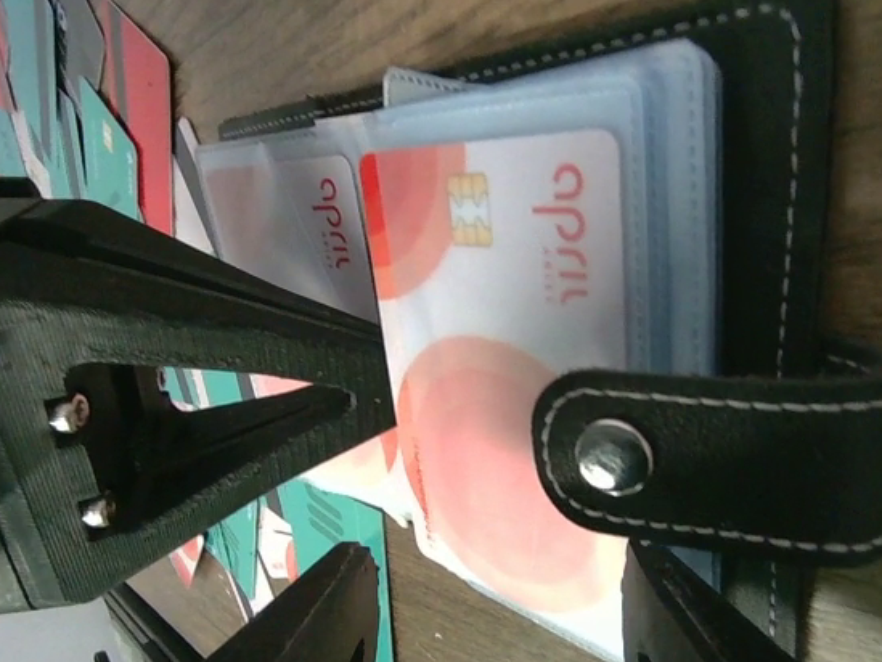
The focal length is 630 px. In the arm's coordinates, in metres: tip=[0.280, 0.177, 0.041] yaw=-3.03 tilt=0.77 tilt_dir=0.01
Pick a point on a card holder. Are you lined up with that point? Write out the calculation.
Card holder: pixel (788, 434)
Where the gripper would land if lowered straight down: (561, 536)
Offset right in the picture ≈ 0.034 m
Offset up in the picture ≈ 0.034 m
Picture right, in the arm's axes = (cos(yaw), sin(yaw)) = (cos(-3.03), sin(-3.03)) = (-0.994, -0.111)
Picture up, in the arm's axes = (-sin(yaw), cos(yaw)) = (0.111, -0.994)
Move = offset right * picture right + offset up * picture up = 0.034 * (-0.994, -0.111) + 0.034 * (0.111, -0.994) = (-0.030, -0.038) m
Target = tip + move = (0.280, 0.177) + (-0.030, -0.038) = (0.250, 0.139) m
Length of the move = sqrt((-0.030)^2 + (-0.038)^2) = 0.048 m
Lined up (within 0.02 m)? 0.048 >= 0.02, so no
